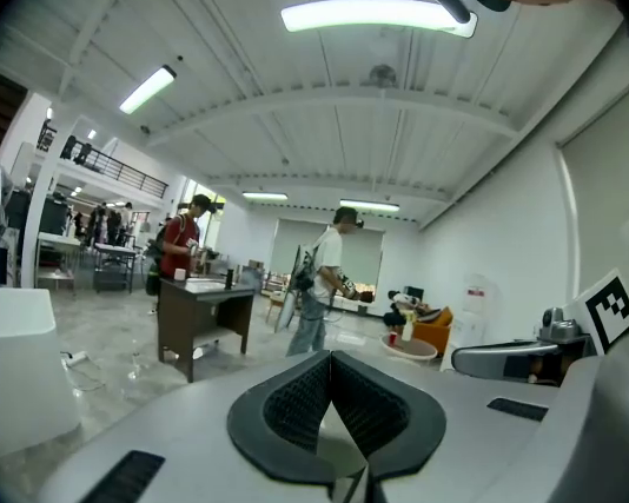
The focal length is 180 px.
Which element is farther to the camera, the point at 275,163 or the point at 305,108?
the point at 275,163

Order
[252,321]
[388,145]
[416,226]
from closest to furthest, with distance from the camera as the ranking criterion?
[388,145]
[252,321]
[416,226]

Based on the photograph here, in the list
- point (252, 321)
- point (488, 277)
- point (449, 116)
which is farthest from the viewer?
point (252, 321)

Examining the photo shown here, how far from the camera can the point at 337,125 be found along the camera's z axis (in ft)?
6.60

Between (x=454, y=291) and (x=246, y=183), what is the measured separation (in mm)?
4677

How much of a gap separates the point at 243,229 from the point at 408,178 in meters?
4.65

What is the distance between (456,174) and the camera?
2.22m

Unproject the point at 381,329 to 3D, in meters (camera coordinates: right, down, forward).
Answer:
(1.449, 1.698, 3.517)

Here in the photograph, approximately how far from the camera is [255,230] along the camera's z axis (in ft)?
17.24

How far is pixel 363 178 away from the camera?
10.261 feet

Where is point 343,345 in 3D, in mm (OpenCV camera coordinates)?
(416, 1389, 2388)

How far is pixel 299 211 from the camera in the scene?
5242 millimetres

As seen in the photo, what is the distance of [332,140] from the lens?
2.32m

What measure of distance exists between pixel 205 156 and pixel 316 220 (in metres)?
3.19

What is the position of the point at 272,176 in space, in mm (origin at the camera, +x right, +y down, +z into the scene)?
(-900, -1619, 3660)

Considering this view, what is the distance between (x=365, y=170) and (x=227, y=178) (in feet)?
10.36

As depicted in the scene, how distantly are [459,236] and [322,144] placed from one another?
2.72m

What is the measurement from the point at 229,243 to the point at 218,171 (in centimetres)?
240.2

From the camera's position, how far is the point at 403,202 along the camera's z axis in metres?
3.66

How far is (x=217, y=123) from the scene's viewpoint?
215.7 centimetres

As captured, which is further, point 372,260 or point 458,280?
point 372,260

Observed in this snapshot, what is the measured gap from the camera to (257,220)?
528.3 cm

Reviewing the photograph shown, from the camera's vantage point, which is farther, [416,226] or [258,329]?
[416,226]
